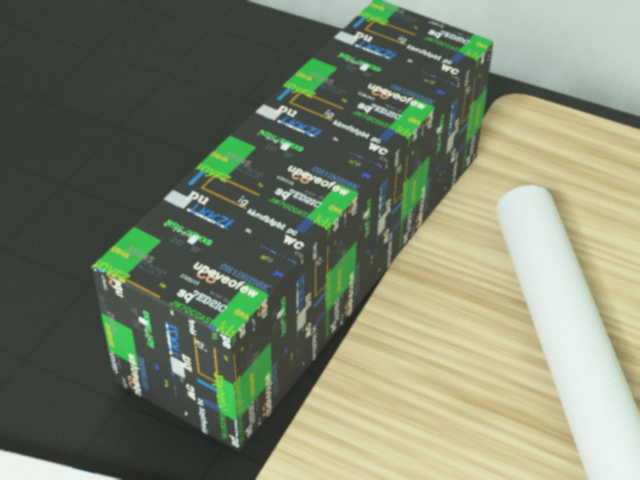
Q: depth check: point (80, 286) beyond the box located at (292, 220)? True or false?
A: True.
Q: depth check: point (354, 104) beyond point (605, 478)? True or false?
A: True.
Q: depth check: point (482, 82) beyond point (178, 294)? True or false?
A: True.
Q: camera to point (351, 439) distance pls
Roughly is fine.
A: About 16 in.
Q: What is the distance between the camera and point (206, 443)? Roughly is fine.
A: About 16 in.
Q: Measure how far the box located at (292, 220) and point (605, 478) are from each other. Roughly is fine.
A: About 6 in.
